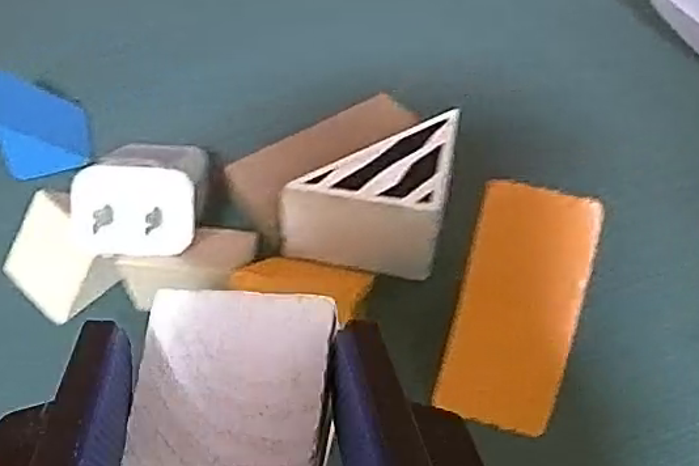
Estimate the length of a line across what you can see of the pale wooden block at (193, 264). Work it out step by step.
True size: about 3.8 cm
Edges: (125, 289), (258, 241)
Apparent size = sqrt((258 - 125)^2 + (289 - 241)^2) = 141 px
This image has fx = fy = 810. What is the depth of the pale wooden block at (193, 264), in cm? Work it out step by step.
Distance = focal length * true size / apparent size = 810 * 3.8 / 141 = 21.8 cm
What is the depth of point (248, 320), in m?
0.120
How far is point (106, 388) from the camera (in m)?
0.097
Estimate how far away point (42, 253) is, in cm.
22.0
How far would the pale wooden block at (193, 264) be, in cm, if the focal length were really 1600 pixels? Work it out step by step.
Distance = focal length * true size / apparent size = 1600 * 3.8 / 141 = 43.1 cm
